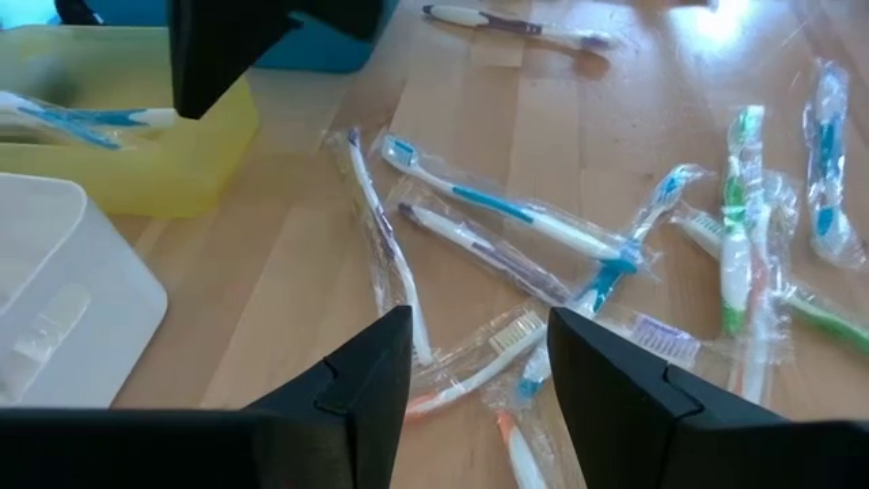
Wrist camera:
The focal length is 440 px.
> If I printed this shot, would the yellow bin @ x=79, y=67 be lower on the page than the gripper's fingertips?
no
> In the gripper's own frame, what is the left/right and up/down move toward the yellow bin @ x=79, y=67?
11.8 inches left, then 2.9 inches up
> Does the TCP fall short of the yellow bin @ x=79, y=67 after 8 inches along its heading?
yes
